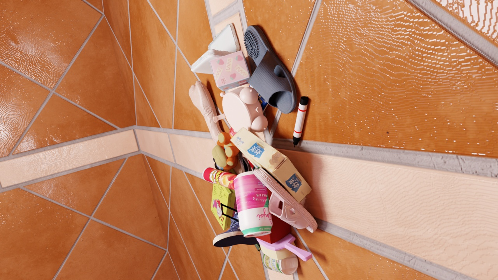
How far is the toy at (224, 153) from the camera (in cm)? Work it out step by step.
Opposite edges: (225, 132), (225, 170)
Actual span across the line of sight ≈ 13.5 cm
Span in the image = 170 − 132 = 38 px
Focal length ≈ 360 px
Distance from the camera = focal length × actual span / span in the image = 360 × 13.5 / 38 = 127.9 cm
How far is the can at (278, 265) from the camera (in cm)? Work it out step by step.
Opposite edges: (262, 262), (298, 263)
Actual span across the line of sight ≈ 11.3 cm
Span in the image = √((298 − 262)² + (263 − 262)²) = 36 px
Distance from the camera = focal length × actual span / span in the image = 360 × 11.3 / 36 = 113.0 cm
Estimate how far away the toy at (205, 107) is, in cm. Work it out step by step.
Opposite edges: (193, 84), (220, 133)
Actual span across the line of sight ≈ 21.0 cm
Span in the image = √((220 − 193)² + (133 − 84)²) = 56 px
Distance from the camera = focal length × actual span / span in the image = 360 × 21.0 / 56 = 135.0 cm
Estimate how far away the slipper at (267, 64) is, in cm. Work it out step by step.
Opposite edges: (244, 32), (295, 108)
Actual span across the line of sight ≈ 23.1 cm
Span in the image = √((295 − 244)² + (108 − 32)²) = 92 px
Distance from the camera = focal length × actual span / span in the image = 360 × 23.1 / 92 = 90.4 cm
